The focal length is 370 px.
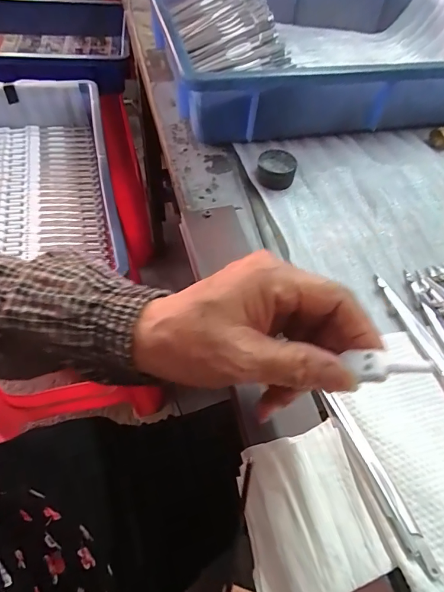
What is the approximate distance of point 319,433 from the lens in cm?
23.0

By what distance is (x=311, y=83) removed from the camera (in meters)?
0.363

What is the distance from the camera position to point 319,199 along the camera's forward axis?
1.189 feet

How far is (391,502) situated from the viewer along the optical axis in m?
0.208

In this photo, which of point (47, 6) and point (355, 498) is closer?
point (355, 498)

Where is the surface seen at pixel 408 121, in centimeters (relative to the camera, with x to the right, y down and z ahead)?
(22.2, -20.7, 44.1)

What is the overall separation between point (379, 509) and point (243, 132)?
0.351 metres

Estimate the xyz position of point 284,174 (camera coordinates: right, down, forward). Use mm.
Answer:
(60, -116, 356)

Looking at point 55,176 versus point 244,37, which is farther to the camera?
point 55,176

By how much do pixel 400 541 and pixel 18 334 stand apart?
231 millimetres

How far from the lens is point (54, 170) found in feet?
1.994

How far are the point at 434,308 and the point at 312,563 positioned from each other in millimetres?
201

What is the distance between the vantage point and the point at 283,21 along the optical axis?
540mm

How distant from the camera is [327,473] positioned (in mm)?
218

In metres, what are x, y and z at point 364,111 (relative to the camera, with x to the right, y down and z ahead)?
(0.155, -0.201, 0.403)

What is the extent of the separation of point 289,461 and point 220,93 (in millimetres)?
314

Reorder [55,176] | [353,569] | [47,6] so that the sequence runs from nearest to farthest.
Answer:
[353,569] < [55,176] < [47,6]

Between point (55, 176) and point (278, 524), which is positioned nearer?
point (278, 524)

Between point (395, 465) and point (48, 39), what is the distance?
1.127m

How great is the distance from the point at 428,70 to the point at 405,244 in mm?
196

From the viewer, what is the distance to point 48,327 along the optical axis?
0.629 ft

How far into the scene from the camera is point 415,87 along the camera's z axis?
391mm

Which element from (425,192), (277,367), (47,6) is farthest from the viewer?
(47,6)
